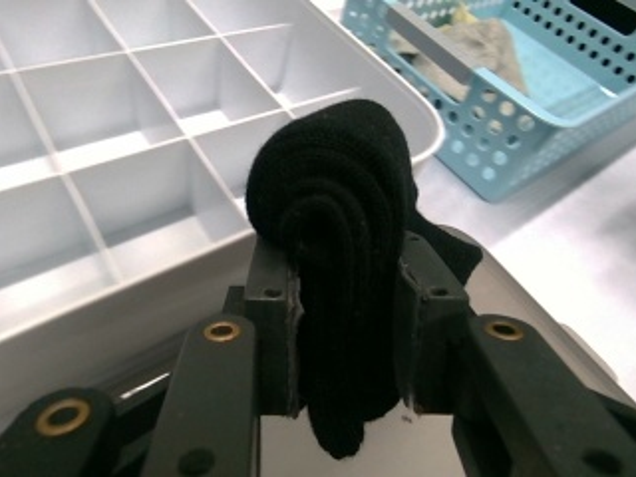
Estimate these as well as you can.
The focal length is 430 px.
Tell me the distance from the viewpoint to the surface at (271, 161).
8.6cm.
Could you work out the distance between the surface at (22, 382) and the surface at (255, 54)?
24.9cm.
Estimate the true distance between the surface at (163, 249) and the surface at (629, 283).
31.3cm.
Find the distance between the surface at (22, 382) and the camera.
14.9cm.
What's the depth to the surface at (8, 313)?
19.7cm.
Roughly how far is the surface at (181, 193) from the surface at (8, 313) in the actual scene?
10.5cm.
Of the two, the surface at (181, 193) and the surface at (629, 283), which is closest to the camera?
The surface at (181, 193).
